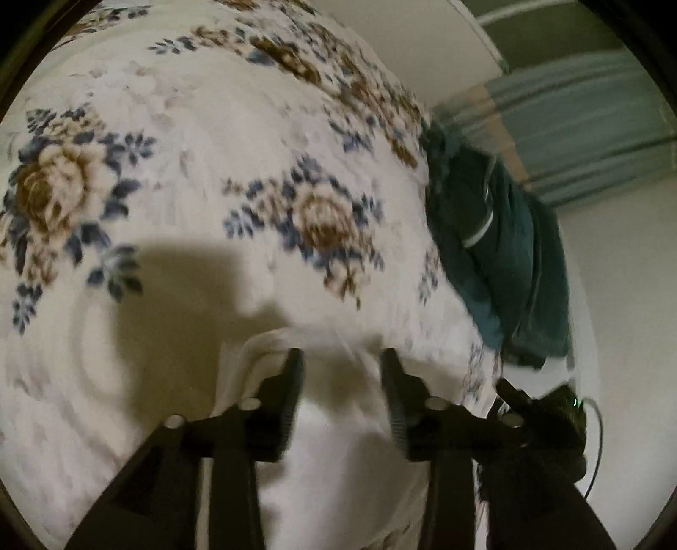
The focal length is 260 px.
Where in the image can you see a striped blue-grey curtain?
(583, 126)

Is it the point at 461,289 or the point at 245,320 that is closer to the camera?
the point at 245,320

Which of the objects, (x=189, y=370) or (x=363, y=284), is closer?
(x=189, y=370)

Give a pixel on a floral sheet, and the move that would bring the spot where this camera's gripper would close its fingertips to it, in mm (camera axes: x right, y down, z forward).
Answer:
[190,190], offset (-134, -120, 66)

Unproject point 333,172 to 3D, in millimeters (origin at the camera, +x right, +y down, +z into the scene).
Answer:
(-8, -162, 350)

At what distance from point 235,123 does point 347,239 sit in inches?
8.16

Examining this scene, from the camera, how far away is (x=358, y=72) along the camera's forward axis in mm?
521

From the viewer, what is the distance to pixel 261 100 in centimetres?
27.8

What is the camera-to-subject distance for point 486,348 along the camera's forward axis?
2.442 ft

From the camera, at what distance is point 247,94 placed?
0.261 metres

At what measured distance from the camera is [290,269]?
26.2cm

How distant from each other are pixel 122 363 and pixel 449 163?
78.2 cm

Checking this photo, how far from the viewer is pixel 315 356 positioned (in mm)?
256

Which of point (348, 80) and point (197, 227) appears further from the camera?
point (348, 80)

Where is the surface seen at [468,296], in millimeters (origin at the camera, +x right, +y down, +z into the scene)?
(333, 31, 608)

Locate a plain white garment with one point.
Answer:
(338, 444)

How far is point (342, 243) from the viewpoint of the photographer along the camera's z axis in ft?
1.085

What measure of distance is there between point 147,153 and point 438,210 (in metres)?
0.566

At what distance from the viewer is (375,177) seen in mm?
433

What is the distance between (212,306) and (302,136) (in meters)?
0.265
